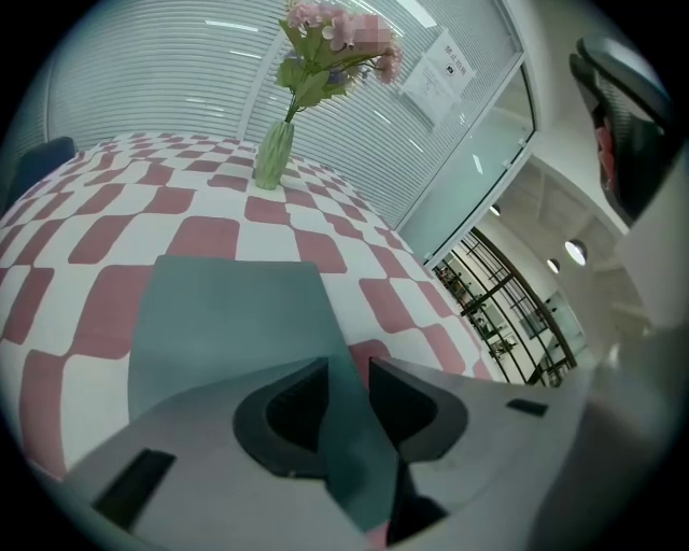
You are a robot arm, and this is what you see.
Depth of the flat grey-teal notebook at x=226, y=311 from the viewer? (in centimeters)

10.8 cm

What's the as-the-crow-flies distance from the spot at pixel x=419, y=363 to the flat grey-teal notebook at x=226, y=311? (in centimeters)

19.8 cm

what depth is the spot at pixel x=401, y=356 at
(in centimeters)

15.9 cm

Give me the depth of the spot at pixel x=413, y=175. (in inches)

34.3 in

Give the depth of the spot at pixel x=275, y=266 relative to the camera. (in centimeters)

15.1 cm

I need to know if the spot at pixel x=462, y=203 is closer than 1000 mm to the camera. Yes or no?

no

